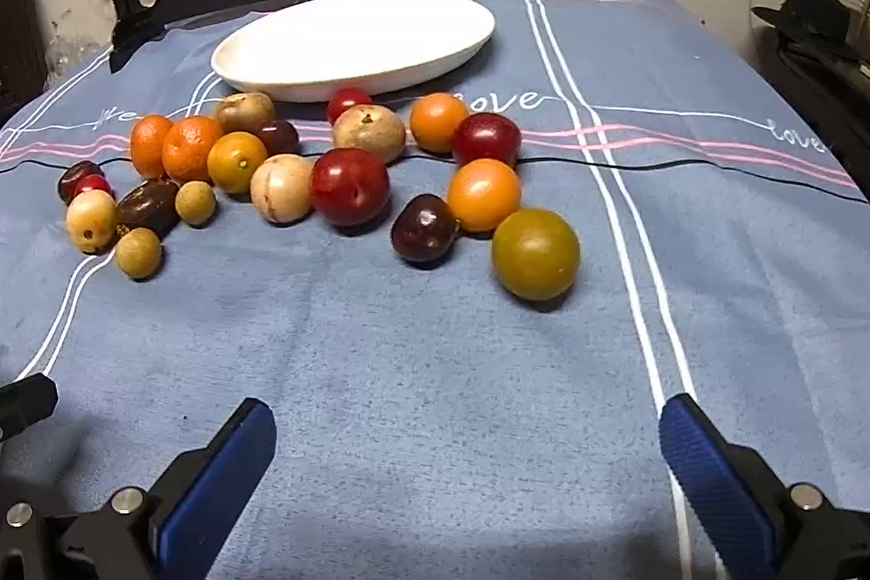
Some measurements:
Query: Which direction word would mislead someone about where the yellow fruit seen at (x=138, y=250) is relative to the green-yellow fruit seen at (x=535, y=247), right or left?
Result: Right.
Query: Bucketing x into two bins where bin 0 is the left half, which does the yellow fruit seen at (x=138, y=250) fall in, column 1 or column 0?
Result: Column 0.
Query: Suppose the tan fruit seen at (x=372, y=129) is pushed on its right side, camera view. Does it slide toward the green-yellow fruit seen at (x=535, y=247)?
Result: No.
